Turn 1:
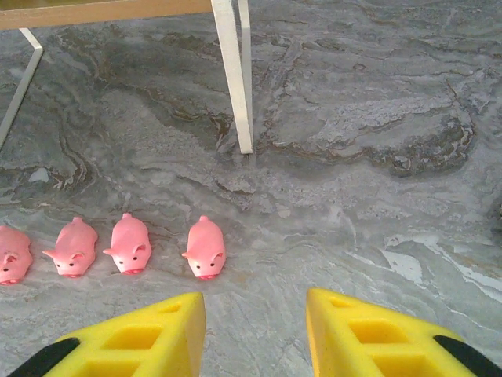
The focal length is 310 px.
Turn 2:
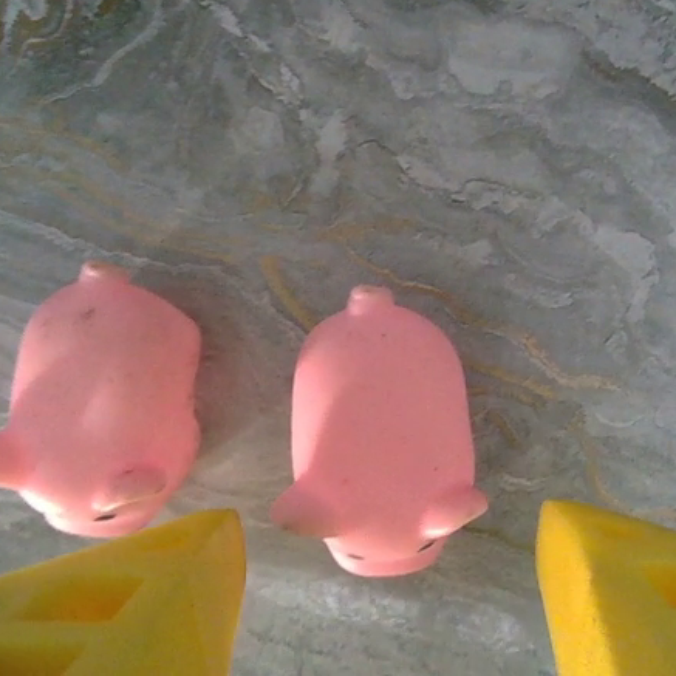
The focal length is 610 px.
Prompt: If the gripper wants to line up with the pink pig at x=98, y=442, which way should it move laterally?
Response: left

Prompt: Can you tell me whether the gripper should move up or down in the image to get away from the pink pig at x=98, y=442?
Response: down

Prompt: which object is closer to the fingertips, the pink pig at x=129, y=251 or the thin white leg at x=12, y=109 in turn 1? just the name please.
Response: the pink pig

